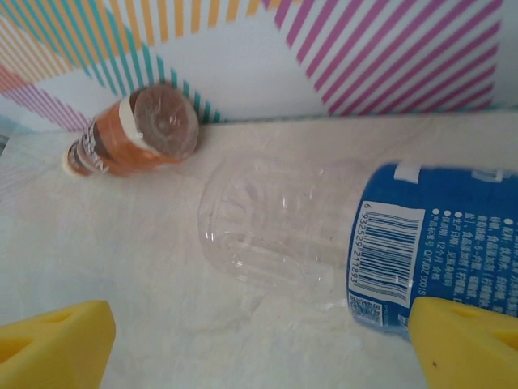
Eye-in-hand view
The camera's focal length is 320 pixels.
Prompt: If we only count the gripper's forward direction, how far is the blue-labelled bottle located at <282, 228> from the fingertips?
Response: The blue-labelled bottle located at <282, 228> is 0.094 m ahead.

Prompt: Is the blue-labelled bottle located at <282, 228> further left than the gripper is?
Response: No.

